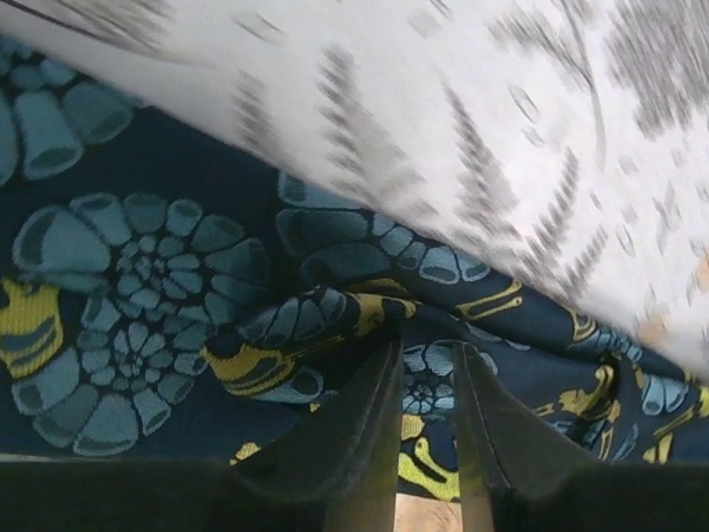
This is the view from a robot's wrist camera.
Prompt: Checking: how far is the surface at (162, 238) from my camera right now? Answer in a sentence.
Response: Relative to the camera, the surface at (162, 238) sits at a depth of 12.4 centimetres.

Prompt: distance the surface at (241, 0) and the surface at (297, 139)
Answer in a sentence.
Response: A straight line from the surface at (241, 0) to the surface at (297, 139) would be 2.8 centimetres long.

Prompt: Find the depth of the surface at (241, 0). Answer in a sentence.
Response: The depth of the surface at (241, 0) is 11.8 centimetres.

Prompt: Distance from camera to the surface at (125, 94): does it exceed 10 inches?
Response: No

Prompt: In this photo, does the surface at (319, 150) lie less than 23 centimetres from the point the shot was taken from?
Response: Yes

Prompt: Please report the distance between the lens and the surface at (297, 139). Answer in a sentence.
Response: Looking through the camera, the surface at (297, 139) is about 13.0 centimetres away.

